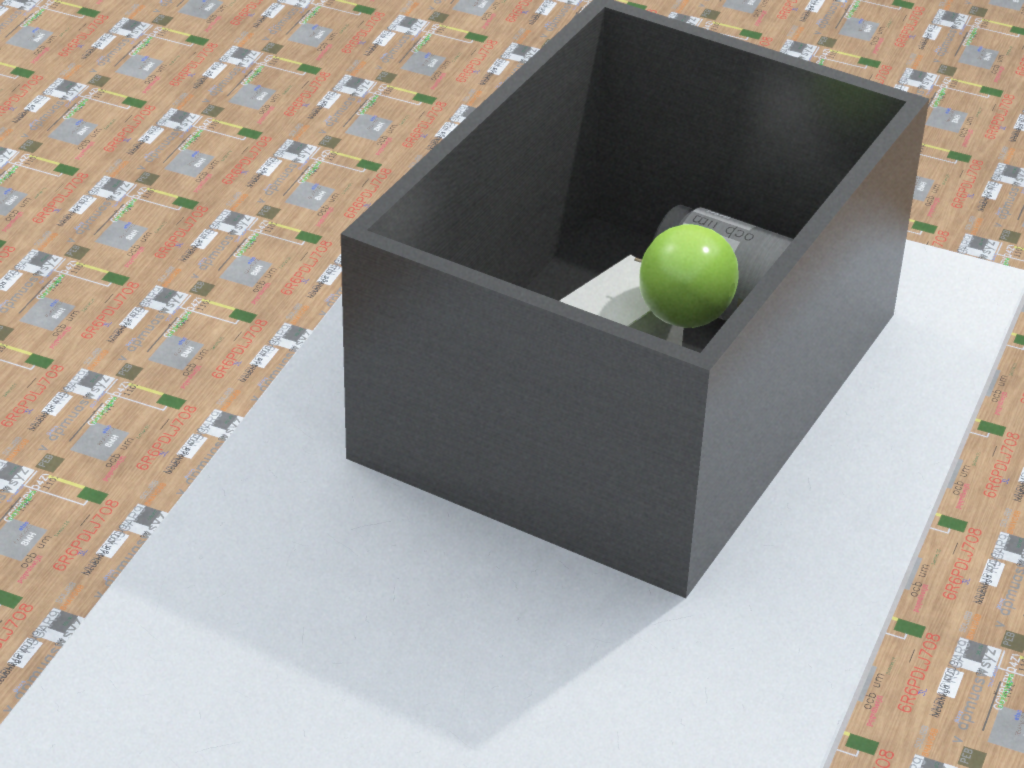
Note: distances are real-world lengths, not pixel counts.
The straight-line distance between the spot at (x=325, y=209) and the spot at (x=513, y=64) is 48 cm.
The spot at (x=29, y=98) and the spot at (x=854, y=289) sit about 199 cm from each other.
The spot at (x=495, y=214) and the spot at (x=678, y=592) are 37 cm apart.
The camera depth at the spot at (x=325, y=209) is 337 cm.
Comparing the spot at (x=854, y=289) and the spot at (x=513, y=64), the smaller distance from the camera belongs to the spot at (x=854, y=289).
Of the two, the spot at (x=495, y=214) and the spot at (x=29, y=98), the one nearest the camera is the spot at (x=495, y=214).
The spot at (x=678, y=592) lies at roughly 176 cm from the camera.
